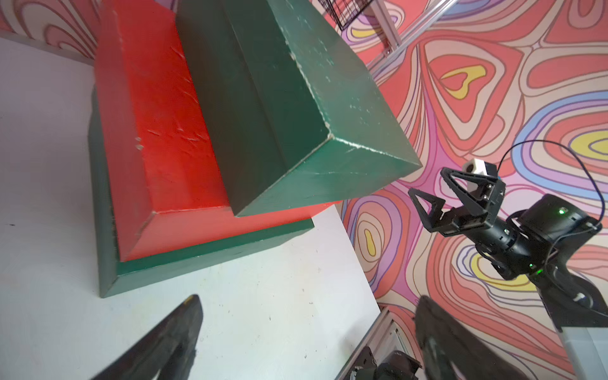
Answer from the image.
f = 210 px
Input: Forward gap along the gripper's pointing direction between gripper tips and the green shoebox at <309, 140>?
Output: Something like 2.7 in.
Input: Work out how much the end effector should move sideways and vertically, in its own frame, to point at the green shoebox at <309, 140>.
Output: Go 0.1 in to the right and 2.0 in up.
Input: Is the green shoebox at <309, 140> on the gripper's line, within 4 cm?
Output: Nope.
